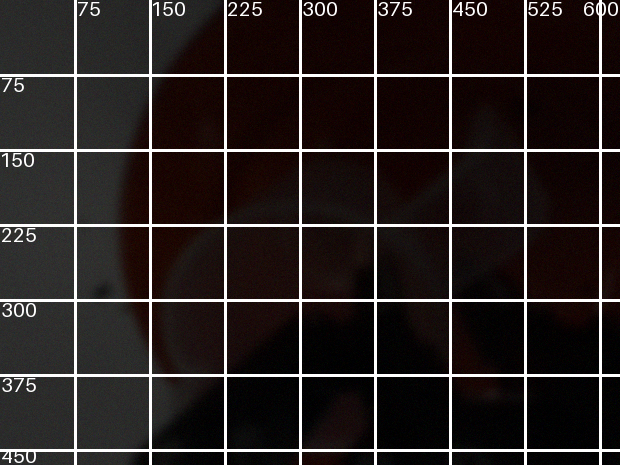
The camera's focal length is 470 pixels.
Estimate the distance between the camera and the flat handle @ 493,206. Roughly 0.163 meters.
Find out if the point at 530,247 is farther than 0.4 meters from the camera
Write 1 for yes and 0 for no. 0
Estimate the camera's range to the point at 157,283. Depth: 0.211 meters.
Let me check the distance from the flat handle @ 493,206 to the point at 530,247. Looks like 0.053 meters.
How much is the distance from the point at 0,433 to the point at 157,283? That's roughly 0.191 meters.
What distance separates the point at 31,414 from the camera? Approximately 0.299 meters.
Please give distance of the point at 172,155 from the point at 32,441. Close to 0.233 meters.
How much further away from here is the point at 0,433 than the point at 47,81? Something like 0.091 meters.
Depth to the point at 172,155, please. The camera is 0.190 meters from the point at 172,155.
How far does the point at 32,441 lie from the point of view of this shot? The camera is 0.308 meters from the point at 32,441.
